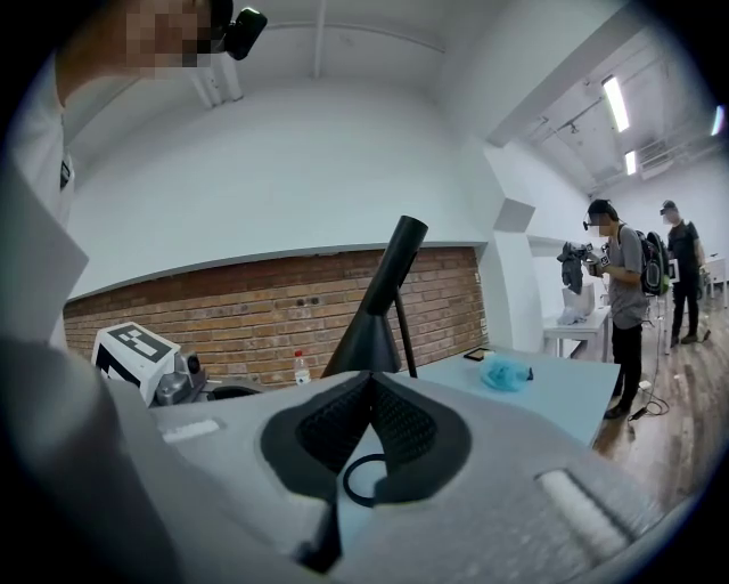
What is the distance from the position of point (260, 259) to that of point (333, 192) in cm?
47.2

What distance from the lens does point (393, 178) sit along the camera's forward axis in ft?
2.806

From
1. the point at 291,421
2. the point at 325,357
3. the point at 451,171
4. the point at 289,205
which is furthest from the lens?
the point at 451,171

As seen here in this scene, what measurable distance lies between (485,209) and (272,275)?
4.229ft

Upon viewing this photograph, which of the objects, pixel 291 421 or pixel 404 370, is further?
pixel 404 370

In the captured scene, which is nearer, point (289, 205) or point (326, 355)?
point (289, 205)

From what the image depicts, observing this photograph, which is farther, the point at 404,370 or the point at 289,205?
the point at 404,370

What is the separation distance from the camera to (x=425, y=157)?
0.934m

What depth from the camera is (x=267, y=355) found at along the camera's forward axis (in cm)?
73.9

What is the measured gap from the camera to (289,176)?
0.730 m

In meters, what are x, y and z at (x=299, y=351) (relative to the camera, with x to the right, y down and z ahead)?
(-0.297, 0.271, 0.686)

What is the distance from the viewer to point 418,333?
3.027ft

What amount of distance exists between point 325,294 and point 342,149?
811 mm

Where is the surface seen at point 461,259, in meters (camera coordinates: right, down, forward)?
(0.618, -0.192, 1.050)

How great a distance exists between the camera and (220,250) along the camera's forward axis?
62.5 centimetres

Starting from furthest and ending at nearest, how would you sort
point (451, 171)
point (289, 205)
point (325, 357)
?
point (451, 171)
point (325, 357)
point (289, 205)

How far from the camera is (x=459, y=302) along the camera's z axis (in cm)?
100.7

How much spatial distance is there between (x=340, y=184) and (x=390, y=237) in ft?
1.225

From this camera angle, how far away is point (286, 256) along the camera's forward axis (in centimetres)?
74.2

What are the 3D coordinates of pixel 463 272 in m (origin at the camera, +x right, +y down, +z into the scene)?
(0.618, -0.108, 1.040)

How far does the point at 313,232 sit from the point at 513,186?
1.223 meters

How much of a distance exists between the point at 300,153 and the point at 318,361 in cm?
109.2

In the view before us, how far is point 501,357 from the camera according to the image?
2.084 feet
